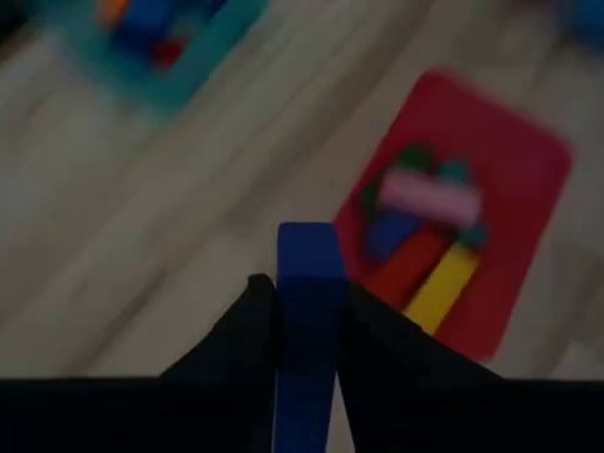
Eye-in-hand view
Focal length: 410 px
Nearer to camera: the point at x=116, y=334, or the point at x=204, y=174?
The point at x=116, y=334 is nearer the lens.

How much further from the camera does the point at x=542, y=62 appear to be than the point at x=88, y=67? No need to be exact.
About 9 centimeters.

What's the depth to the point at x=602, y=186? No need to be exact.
Approximately 38 centimeters.

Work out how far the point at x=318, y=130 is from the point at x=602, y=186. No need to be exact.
Looks like 26 centimeters.

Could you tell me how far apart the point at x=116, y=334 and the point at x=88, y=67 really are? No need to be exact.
22 centimeters or so.

